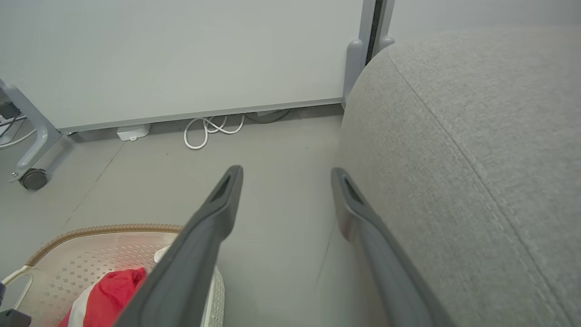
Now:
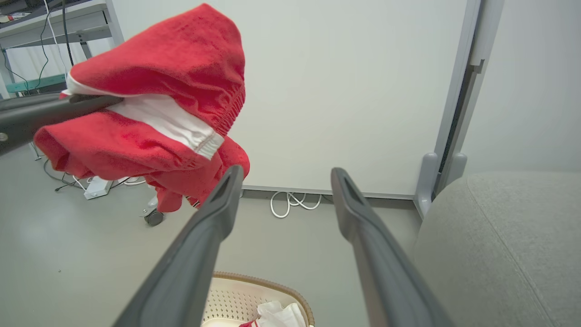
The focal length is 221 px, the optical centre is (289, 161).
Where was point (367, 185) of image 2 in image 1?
[291, 95]
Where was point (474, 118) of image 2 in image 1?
out of view
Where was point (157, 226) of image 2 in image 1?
[42, 190]
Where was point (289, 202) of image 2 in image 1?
[207, 130]
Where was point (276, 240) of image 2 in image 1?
[192, 175]
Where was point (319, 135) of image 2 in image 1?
[216, 30]
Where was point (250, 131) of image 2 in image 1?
[118, 38]
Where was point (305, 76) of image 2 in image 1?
out of view
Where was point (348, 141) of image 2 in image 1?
[255, 36]
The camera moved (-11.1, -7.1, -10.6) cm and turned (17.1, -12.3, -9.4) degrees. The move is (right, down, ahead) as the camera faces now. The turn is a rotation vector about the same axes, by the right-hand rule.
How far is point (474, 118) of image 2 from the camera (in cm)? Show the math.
Match in image 1: out of view, so can't triangulate
Depth by eye: about 59.7 cm
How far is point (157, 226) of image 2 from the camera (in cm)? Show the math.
Match in image 1: (42, 190)
Lens distortion: too large to triangulate
Depth by eye: about 82.7 cm
